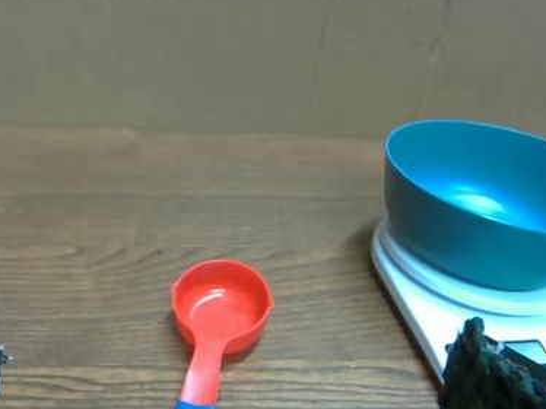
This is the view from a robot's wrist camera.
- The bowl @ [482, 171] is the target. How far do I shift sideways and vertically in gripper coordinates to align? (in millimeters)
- 222 millimeters right, then 99 millimeters down
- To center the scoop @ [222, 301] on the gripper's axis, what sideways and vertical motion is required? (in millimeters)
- 5 millimeters left, then 152 millimeters down
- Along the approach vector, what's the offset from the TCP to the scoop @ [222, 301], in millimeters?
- 197 millimeters
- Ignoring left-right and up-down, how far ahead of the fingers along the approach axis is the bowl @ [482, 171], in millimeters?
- 307 millimeters
